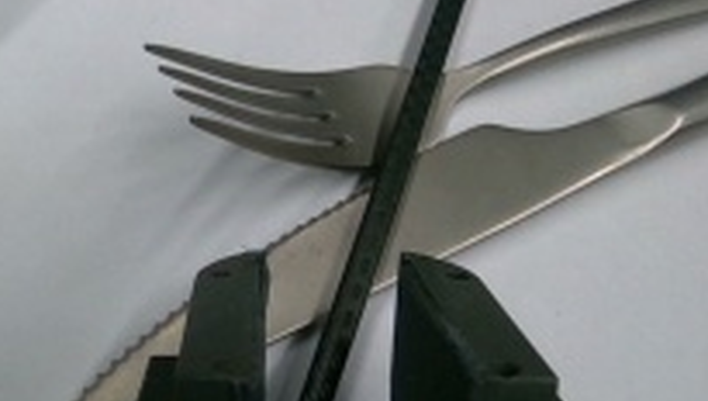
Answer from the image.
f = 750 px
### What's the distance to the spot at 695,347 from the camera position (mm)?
Depth: 137 millimeters.

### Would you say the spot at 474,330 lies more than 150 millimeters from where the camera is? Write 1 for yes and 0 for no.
0

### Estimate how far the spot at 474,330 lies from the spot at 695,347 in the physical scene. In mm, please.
roughly 73 millimeters

